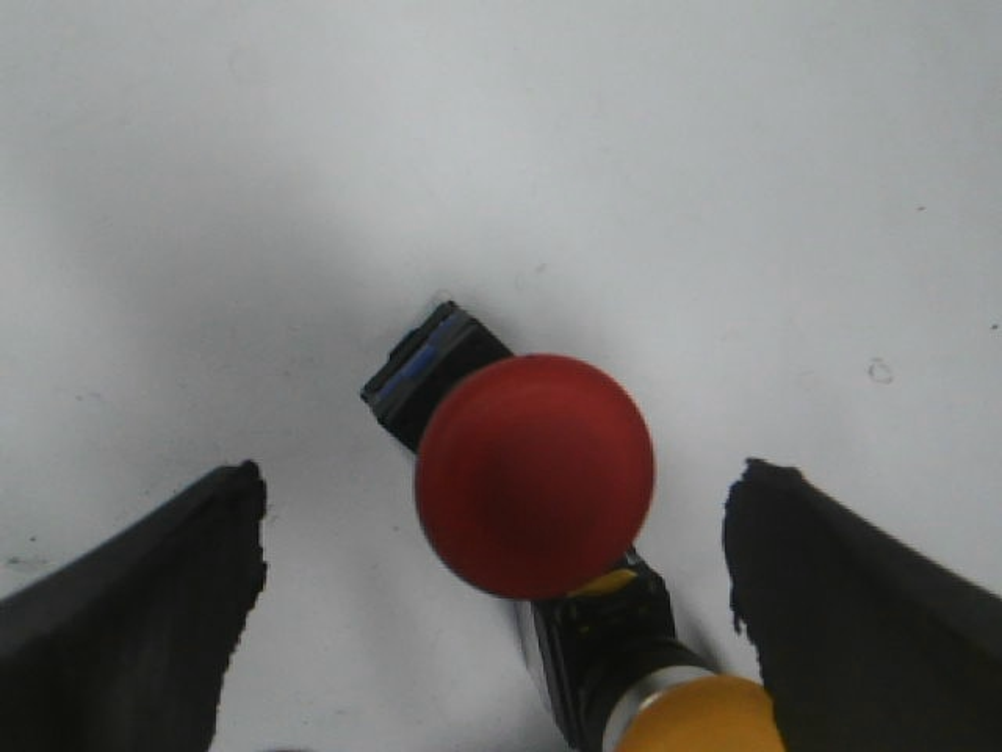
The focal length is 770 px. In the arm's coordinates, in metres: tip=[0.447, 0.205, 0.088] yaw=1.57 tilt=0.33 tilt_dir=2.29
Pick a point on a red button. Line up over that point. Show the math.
Red button: at (534, 473)
Going straight down, the gripper lands at: (493, 554)
Offset right in the image ≈ 0.007 m
Offset up in the image ≈ 0.012 m
Image right, in the arm's axes = (cos(yaw), sin(yaw)) = (cos(1.57), sin(1.57)) = (0.001, 1.000)
Image up, in the arm's axes = (-sin(yaw), cos(yaw)) = (-1.000, 0.001)
Move = offset right × image right + offset up × image up = 0.007 × (0.001, 1.000) + 0.012 × (-1.000, 0.001) = (-0.012, 0.007) m
New position = tip + move = (0.447, 0.205) + (-0.012, 0.007) = (0.435, 0.212) m
Length of the move = √((-0.012)² + 0.007²) = 0.014 m
Lined up before moving (within 0.02 m)? 0.014 < 0.02, so yes
